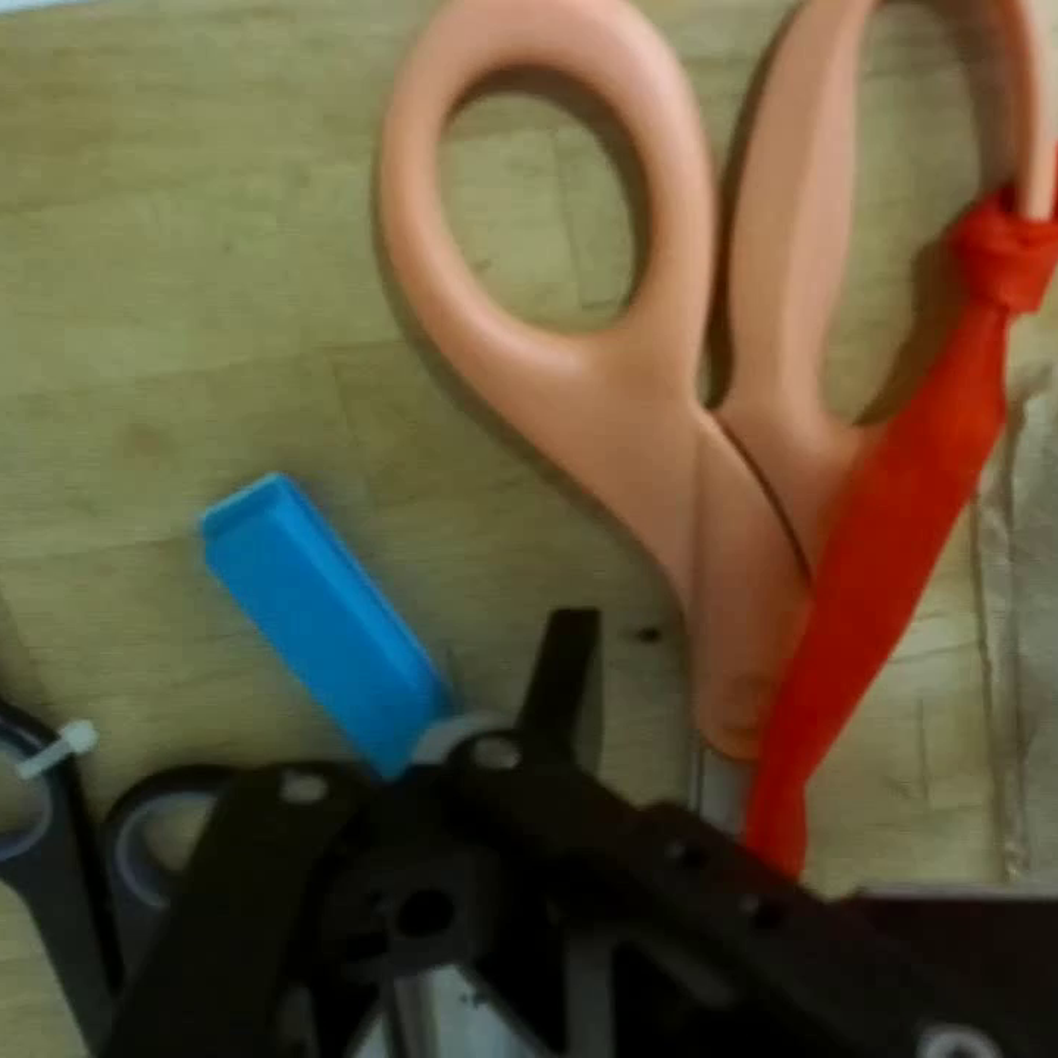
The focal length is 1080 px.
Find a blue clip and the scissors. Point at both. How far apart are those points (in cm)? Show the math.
Blue clip: at (300, 585), depth ≈ 14.6 cm
Scissors: at (91, 879), depth ≈ 17.1 cm
Difference in the image plane ≈ 6.4 cm
Depth difference = 17.1 - 14.6 = 2.5 cm
Straight-line distance = √(difference in the image plane² + depth difference²) = √(6.4² + 2.5²) = 6.9 cm
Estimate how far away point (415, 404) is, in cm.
14.8
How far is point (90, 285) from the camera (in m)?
0.140
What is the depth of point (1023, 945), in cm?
8.9
